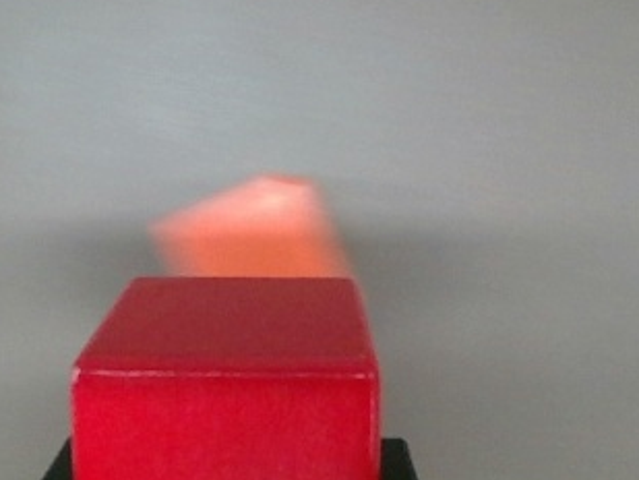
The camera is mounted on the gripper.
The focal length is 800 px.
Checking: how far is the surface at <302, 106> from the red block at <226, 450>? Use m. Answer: Around 0.211 m
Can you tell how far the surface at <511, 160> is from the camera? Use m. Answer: Around 0.336 m
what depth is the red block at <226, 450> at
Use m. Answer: Around 0.134 m
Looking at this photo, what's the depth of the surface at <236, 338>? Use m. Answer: Around 0.144 m
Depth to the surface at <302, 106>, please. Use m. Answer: Around 0.325 m
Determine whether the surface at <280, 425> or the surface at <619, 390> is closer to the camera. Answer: The surface at <280, 425>
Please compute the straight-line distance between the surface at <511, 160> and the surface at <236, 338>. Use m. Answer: Around 0.220 m
